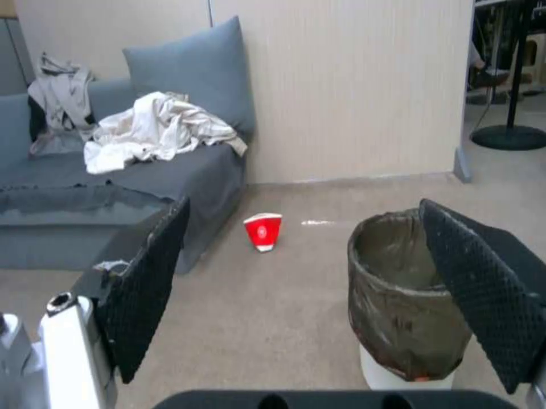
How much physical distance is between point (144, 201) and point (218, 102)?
0.644m

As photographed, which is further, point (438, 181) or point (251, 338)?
point (438, 181)

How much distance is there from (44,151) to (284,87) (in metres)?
1.371

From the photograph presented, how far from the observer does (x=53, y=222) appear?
1.090 m

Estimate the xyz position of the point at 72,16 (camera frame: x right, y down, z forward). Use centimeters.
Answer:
(-115.6, -81.4, 160.7)

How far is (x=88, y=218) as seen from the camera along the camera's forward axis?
1040 mm

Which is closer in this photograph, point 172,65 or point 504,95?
point 172,65

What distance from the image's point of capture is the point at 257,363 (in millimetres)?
705

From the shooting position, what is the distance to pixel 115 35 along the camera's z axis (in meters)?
1.601

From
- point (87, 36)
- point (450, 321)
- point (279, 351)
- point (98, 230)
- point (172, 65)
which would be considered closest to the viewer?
point (450, 321)

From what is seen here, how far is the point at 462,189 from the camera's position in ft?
4.552

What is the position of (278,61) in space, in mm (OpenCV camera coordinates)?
(33, -582, 1520)

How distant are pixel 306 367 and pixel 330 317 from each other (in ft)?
0.546

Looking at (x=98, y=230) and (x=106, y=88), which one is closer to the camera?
(x=98, y=230)

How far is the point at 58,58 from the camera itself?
1.691m

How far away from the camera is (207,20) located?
1506 mm

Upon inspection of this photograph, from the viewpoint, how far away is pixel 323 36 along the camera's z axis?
1455mm

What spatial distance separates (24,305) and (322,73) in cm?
149.9

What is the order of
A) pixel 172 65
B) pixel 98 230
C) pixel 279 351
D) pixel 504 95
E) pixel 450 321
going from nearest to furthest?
pixel 450 321
pixel 279 351
pixel 98 230
pixel 172 65
pixel 504 95

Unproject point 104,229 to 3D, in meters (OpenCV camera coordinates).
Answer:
(-0.634, 0.071, 1.052)

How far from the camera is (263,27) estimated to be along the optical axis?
1.483m

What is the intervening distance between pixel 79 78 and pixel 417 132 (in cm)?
188.9

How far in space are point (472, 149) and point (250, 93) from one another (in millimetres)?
1461
